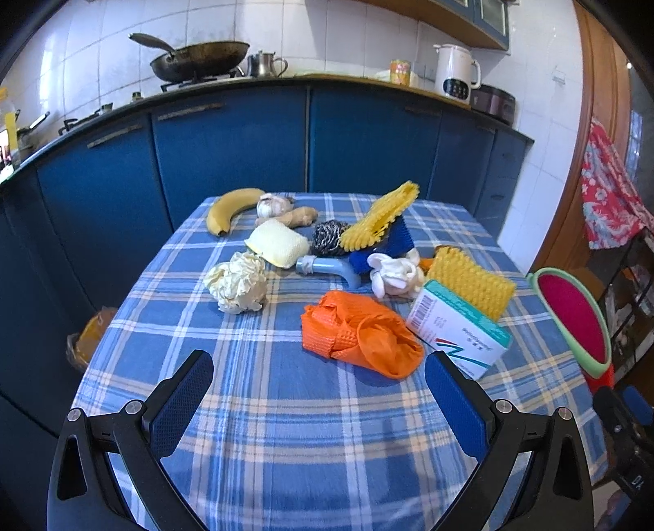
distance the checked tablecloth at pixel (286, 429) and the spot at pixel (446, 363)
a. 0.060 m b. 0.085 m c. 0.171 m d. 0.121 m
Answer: d
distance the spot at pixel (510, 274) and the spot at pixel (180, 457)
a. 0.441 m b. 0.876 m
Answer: a
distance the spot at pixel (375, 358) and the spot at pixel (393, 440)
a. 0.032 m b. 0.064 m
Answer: b
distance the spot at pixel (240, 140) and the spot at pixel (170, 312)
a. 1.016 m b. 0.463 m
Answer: b
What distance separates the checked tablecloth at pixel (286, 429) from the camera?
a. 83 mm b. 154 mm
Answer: b
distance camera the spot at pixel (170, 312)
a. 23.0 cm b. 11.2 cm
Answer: a
